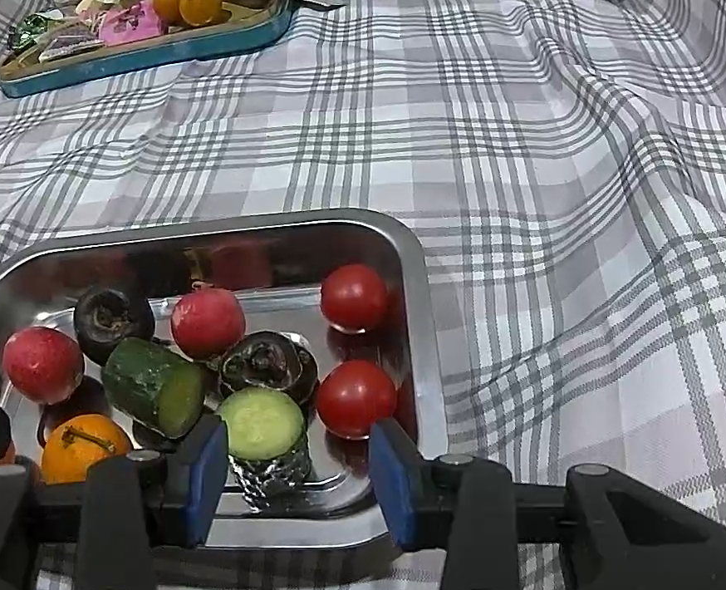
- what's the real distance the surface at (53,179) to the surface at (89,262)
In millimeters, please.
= 102
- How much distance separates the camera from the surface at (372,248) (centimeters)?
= 31.8
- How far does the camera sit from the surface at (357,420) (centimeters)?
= 24.8
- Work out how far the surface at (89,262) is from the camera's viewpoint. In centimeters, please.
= 33.1
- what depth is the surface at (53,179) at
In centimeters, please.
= 38.8
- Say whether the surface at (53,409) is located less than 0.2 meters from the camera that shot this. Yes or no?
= No
